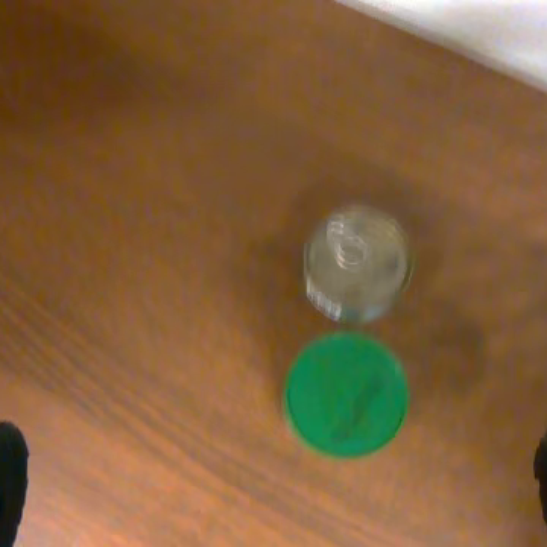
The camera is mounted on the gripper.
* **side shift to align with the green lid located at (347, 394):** Right by 1.0 inches
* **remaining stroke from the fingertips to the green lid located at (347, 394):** 5.5 inches
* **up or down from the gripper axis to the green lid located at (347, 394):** Down
